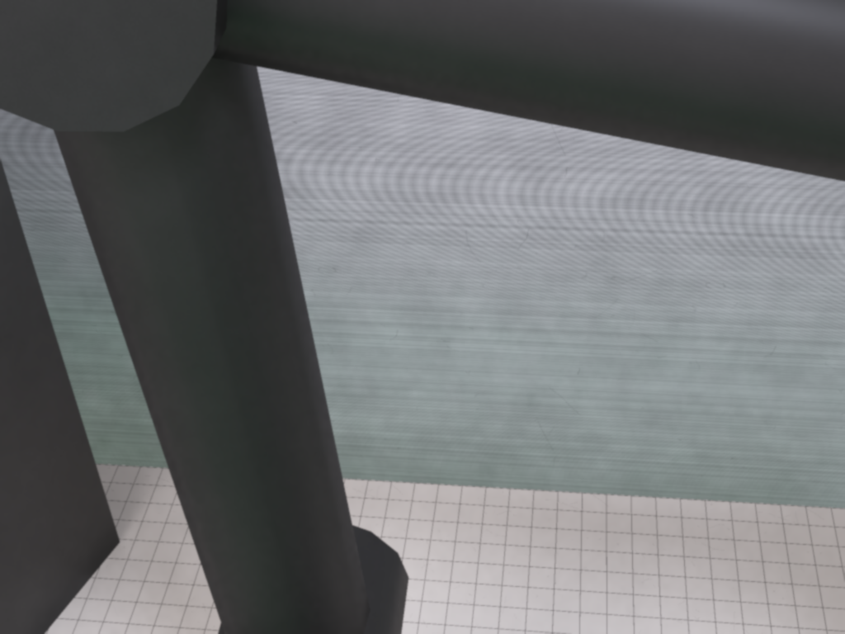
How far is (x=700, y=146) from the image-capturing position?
415 millimetres

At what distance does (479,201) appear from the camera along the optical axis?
106.0cm

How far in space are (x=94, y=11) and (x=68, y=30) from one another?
0.012m

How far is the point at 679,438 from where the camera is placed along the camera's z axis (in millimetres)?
1217

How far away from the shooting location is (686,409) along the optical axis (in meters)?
1.191

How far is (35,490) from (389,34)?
603 millimetres

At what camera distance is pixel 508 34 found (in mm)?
385

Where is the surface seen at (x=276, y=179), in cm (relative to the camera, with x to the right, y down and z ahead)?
(-5.9, -5.6, 48.1)

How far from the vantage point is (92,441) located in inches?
52.19

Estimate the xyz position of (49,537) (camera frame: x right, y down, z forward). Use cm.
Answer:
(-28.4, 16.9, 90.8)

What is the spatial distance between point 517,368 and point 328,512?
0.619 meters

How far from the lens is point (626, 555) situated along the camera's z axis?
96.8 centimetres

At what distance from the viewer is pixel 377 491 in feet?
3.388

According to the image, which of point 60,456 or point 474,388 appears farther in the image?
point 474,388

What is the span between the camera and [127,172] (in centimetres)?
43.4

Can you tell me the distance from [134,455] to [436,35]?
3.380 ft

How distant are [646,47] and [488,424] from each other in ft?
2.872

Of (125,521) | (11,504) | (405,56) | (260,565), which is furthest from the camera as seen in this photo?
(125,521)

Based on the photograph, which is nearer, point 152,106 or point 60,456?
point 152,106

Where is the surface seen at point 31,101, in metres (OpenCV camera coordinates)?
(-0.131, -0.072, 0.400)

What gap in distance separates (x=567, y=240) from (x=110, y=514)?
0.462 metres

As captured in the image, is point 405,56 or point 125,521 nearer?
point 405,56

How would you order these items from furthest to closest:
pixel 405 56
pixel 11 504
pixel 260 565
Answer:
pixel 11 504, pixel 260 565, pixel 405 56
